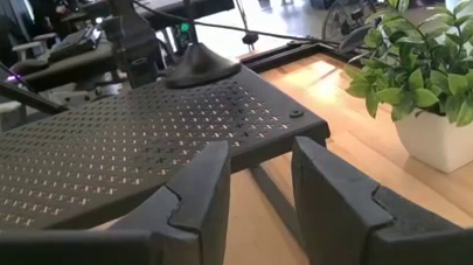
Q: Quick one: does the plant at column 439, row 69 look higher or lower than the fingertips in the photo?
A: Higher.
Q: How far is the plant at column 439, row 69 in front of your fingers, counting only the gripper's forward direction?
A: 22 centimetres.
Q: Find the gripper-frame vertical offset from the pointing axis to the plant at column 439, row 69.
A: Down 4 centimetres.
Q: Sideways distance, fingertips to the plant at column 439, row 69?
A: Right 17 centimetres.
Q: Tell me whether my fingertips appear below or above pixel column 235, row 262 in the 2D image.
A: Above.
